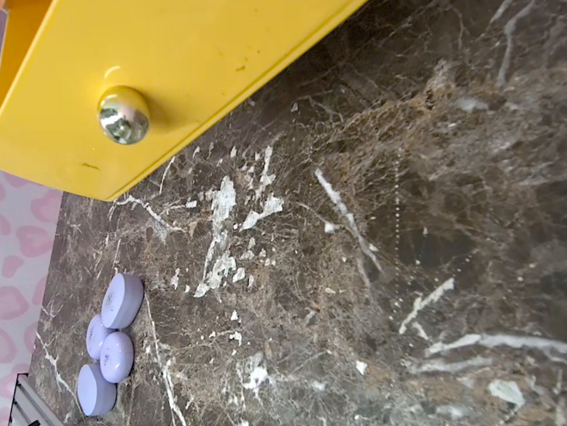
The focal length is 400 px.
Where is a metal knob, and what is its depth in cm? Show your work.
Position in the image: (124, 111)
Endpoints: (98, 115), (148, 115)
Span in pixels = 148 − 98 = 50 px
True span ≈ 2.1 cm
Depth = focal length × true span / span in pixels = 400 × 2.1 / 50 = 16.8 cm
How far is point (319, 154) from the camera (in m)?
0.275
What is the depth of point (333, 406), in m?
0.236
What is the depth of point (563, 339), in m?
0.163
